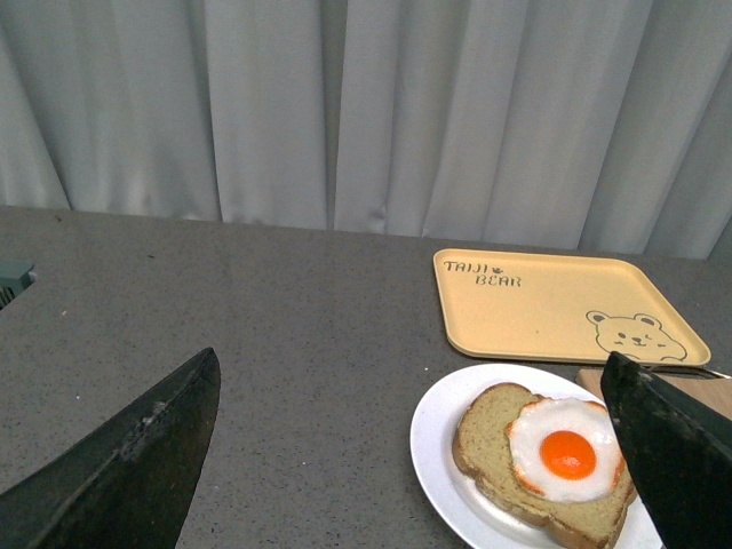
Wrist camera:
Out of the point at 184,389 and the point at 46,307, the one further from the camera is the point at 46,307.
Depth-wise, the point at 197,254 exceeds the point at 159,334 by 6 inches.
The point at 268,98 is at a depth of 25 inches.
